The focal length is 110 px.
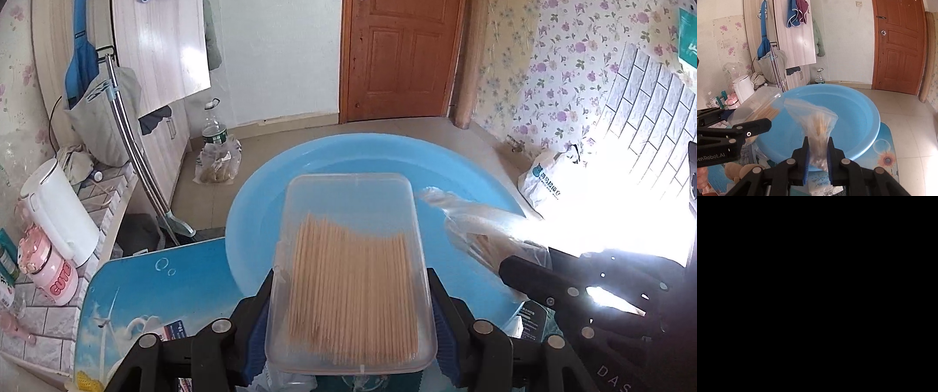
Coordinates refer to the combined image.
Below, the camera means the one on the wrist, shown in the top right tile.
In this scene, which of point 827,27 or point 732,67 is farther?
point 827,27

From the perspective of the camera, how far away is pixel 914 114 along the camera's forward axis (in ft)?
3.32

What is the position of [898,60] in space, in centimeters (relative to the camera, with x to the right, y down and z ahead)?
(115.9, -58.5, 124.3)

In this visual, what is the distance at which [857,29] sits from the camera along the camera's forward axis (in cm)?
124.1

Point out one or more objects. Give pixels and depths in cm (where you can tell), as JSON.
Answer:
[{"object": "table", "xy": [887, 151], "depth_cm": 20.5}, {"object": "basin", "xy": [856, 115], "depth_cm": 25.5}, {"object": "box", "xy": [759, 110], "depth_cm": 13.8}, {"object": "bag", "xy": [818, 122]}]

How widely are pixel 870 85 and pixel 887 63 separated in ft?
1.45

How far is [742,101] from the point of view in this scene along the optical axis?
585 millimetres

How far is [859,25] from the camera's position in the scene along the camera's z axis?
1.20 m

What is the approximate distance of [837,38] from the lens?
1.38m

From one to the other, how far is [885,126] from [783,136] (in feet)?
0.93

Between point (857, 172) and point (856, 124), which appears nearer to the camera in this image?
point (857, 172)

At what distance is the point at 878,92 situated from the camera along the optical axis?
1.51 metres

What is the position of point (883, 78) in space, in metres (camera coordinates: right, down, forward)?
(0.982, -0.322, 1.467)

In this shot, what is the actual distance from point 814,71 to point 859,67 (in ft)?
2.25

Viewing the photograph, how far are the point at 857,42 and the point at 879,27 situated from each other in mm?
403

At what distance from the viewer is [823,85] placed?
32.8 centimetres

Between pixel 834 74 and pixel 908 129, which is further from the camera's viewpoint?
pixel 834 74

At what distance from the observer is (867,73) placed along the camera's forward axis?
152.6cm
